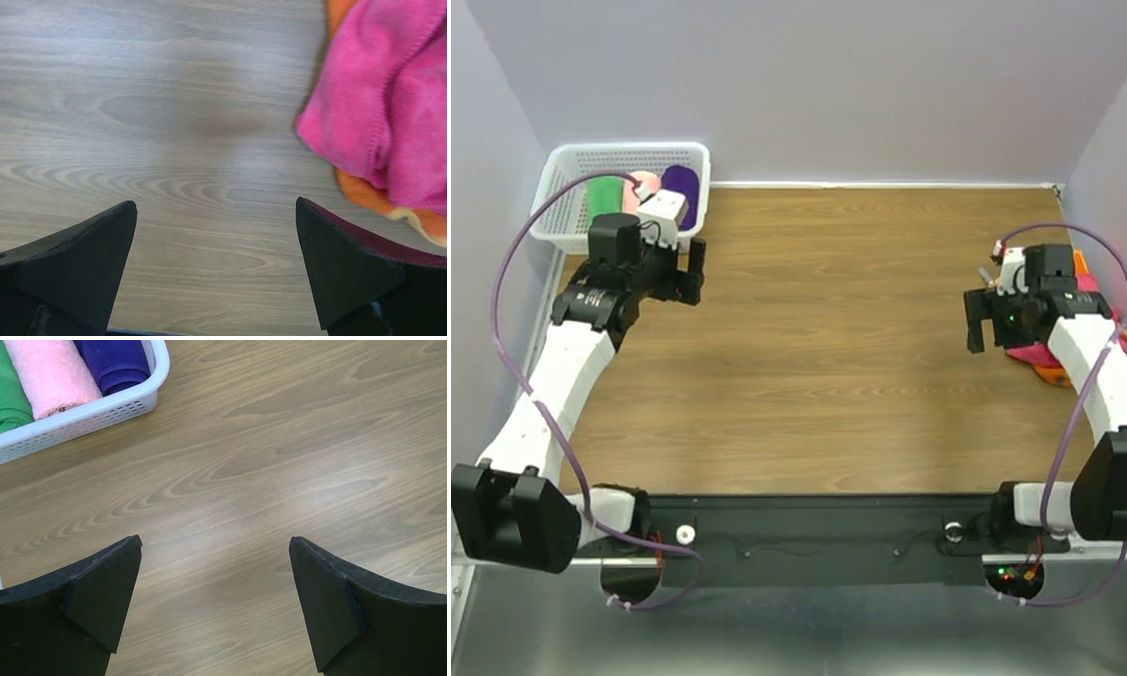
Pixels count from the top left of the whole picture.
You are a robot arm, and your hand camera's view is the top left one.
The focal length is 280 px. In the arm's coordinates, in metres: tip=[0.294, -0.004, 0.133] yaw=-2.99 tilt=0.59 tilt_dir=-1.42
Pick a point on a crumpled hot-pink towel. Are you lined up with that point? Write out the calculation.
Crumpled hot-pink towel: at (391, 105)
Spot straight below the gripper: (219, 158)
Gap right in the picture ≈ 0.128 m
Gap up in the picture ≈ 0.047 m
Picture right, in the arm's axes = (cos(yaw), sin(yaw)) = (cos(-2.99), sin(-2.99)) = (-0.989, -0.151)
Picture up, in the arm's axes = (-sin(yaw), cos(yaw)) = (0.151, -0.989)
Move = gap right × picture right + gap up × picture up = 0.128 × (-0.989, -0.151) + 0.047 × (0.151, -0.989) = (-0.119, -0.066) m
Goal = tip + move = (0.294, -0.004) + (-0.119, -0.066) = (0.175, -0.070) m
Distance to move = √((-0.119)² + (-0.066)²) = 0.136 m
Lined up (within 0.02 m)? 0.136 ≥ 0.02, so no
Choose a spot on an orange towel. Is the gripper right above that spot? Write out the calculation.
Orange towel: at (381, 198)
Spot straight below the gripper: (219, 158)
Gap right in the picture ≈ 0.137 m
Gap up in the picture ≈ -0.031 m
Picture right, in the arm's axes = (cos(yaw), sin(yaw)) = (cos(-2.99), sin(-2.99)) = (-0.989, -0.151)
Picture up, in the arm's axes = (-sin(yaw), cos(yaw)) = (0.151, -0.989)
Move = gap right × picture right + gap up × picture up = 0.137 × (-0.989, -0.151) + (-0.031) × (0.151, -0.989) = (-0.140, 0.010) m
Goal = tip + move = (0.294, -0.004) + (-0.140, 0.010) = (0.154, 0.006) m
Distance to move = √((-0.140)² + 0.010²) = 0.140 m
Lined up (within 0.02 m)? 0.140 ≥ 0.02, so no
